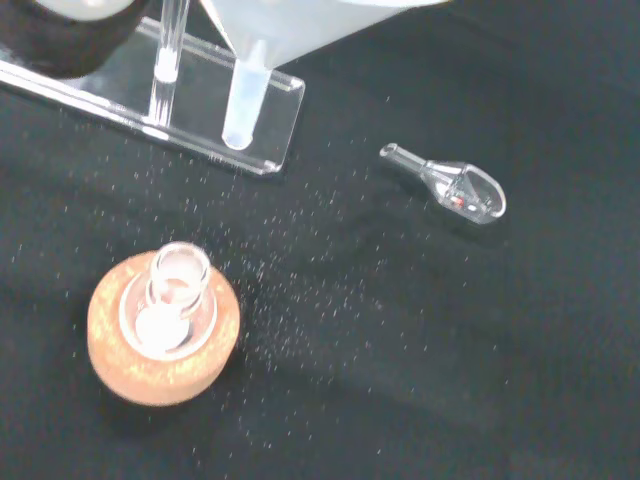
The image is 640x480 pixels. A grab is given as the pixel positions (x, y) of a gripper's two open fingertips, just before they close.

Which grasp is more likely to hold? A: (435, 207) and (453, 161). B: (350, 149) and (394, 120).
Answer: A

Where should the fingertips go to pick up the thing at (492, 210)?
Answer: [[389, 183], [428, 148]]

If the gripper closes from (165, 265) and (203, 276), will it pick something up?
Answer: No

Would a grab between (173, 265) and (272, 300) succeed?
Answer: No

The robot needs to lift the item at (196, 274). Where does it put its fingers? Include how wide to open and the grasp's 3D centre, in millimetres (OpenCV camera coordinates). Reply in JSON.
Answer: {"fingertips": [[95, 280], [246, 297]], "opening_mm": 74, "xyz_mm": [-74, 24, 306]}

